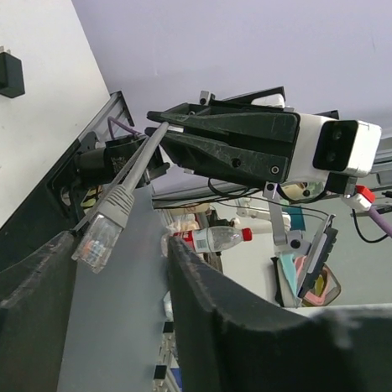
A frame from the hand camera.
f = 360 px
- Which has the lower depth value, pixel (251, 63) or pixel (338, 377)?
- Pixel (338, 377)
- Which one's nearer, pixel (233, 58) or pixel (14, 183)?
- Pixel (14, 183)
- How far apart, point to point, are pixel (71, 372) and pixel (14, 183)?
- Approx. 285 millimetres
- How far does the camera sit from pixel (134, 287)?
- Approx. 758 millimetres
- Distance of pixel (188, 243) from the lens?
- Approx. 929 millimetres
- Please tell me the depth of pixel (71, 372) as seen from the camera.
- Approx. 500 millimetres
